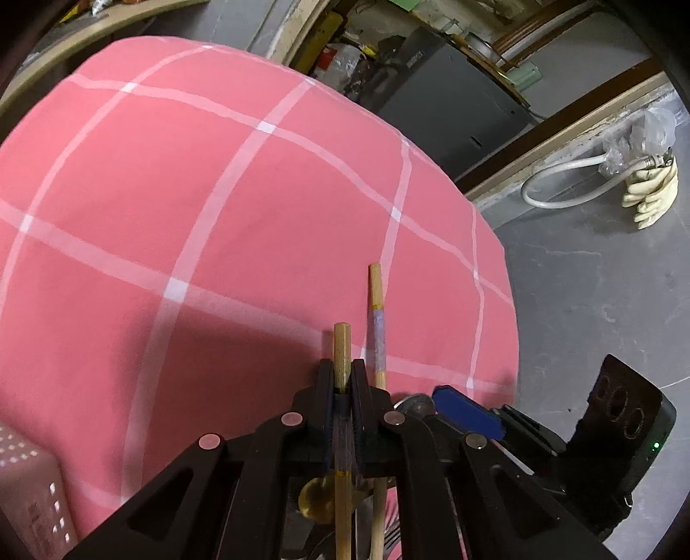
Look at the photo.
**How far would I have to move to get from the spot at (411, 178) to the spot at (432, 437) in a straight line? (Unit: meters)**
0.198

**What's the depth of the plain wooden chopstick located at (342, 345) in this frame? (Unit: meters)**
0.120

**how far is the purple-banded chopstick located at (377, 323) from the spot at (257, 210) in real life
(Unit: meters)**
0.087

